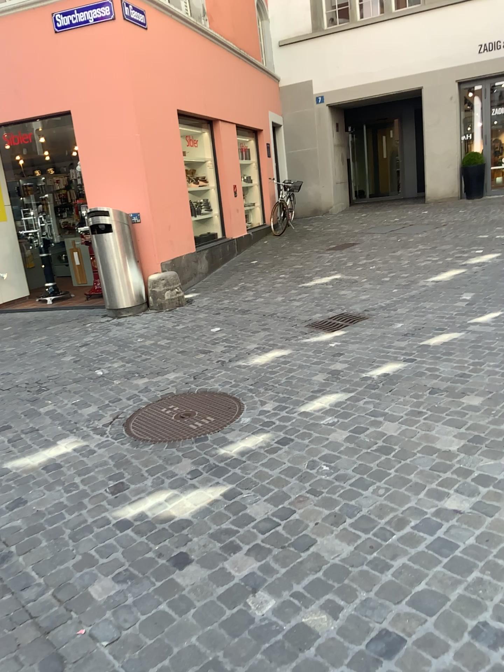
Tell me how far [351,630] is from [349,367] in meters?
2.37

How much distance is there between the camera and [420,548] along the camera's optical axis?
2.00 metres

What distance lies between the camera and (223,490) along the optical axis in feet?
8.49

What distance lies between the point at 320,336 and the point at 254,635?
127 inches

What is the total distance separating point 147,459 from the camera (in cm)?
300

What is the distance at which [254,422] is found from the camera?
129 inches

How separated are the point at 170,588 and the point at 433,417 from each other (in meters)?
1.65

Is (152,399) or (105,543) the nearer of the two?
(105,543)

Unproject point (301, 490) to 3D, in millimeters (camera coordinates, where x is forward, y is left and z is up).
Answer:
(2488, -217, -698)

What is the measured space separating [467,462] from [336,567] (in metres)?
0.89

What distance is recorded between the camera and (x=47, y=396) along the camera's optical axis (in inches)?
167

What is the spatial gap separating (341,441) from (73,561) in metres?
1.39

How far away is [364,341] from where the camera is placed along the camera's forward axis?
176 inches

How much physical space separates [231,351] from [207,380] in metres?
0.68

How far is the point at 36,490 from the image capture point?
2.83m

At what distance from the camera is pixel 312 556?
80.7 inches

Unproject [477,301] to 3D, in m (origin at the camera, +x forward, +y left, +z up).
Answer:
(4.94, -1.99, 0.28)

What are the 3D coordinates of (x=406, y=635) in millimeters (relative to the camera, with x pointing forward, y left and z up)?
(1648, -454, -888)

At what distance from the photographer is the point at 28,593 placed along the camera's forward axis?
2086 mm

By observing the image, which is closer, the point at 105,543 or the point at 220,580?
the point at 220,580

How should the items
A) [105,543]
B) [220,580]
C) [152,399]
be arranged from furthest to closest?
[152,399], [105,543], [220,580]

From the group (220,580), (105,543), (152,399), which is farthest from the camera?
(152,399)
